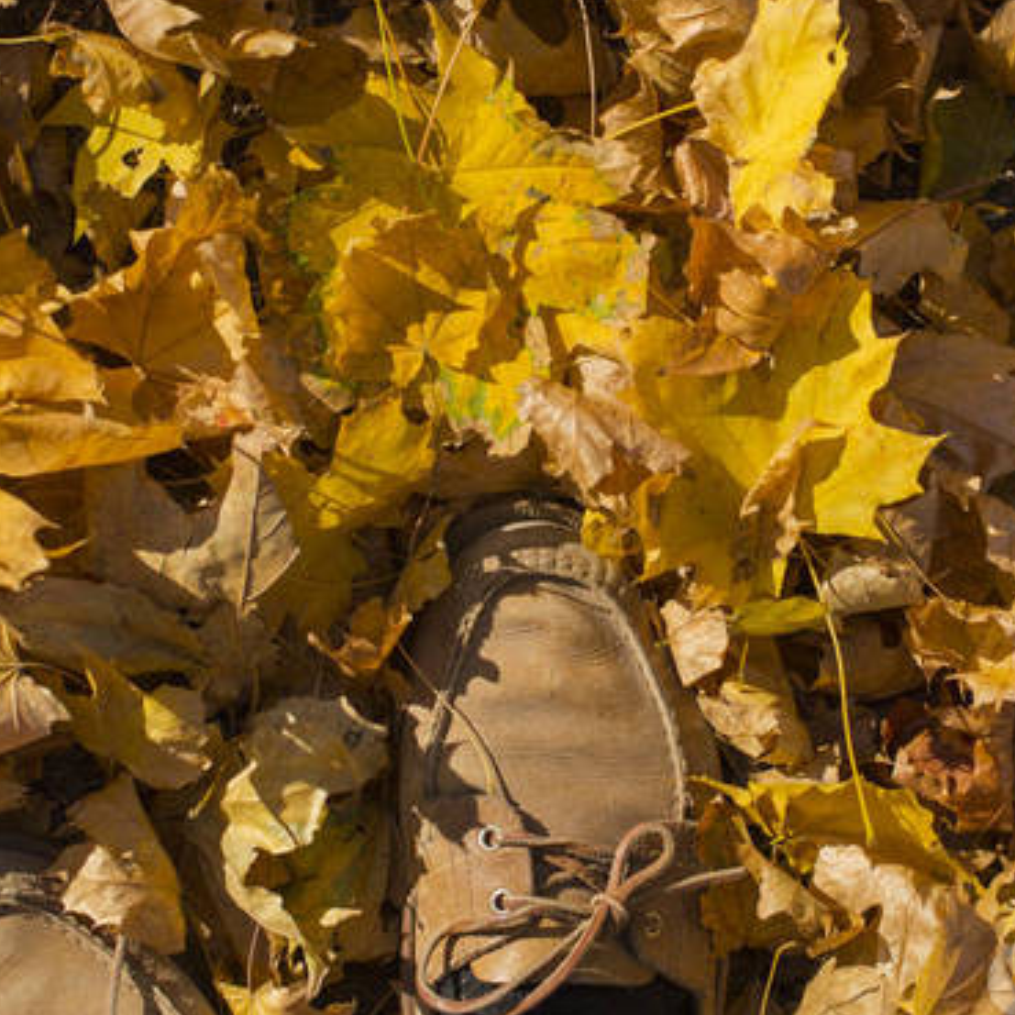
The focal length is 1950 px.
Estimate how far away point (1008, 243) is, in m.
0.734
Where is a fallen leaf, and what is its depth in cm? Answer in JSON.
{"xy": [777, 100], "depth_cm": 64.8}
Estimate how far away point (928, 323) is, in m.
0.715
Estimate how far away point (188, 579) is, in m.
0.668
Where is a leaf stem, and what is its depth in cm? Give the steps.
Location: (843, 700)
Endpoints: (801, 537), (870, 848)
Span in the image = sqrt((870 - 801)^2 + (848 - 537)^2) = 319 px
Physical span ≈ 11.1 cm
Distance = focal length * physical span / span in the image = 1950 * 11.1 / 319 = 67.9 cm
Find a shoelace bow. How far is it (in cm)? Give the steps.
Location: (543, 909)
Endpoints: (424, 1005), (672, 840)
Span in the image = sqrt((672 - 424)^2 + (1005 - 840)^2) = 298 px
Physical span ≈ 10.9 cm
Distance = focal length * physical span / span in the image = 1950 * 10.9 / 298 = 71.3 cm
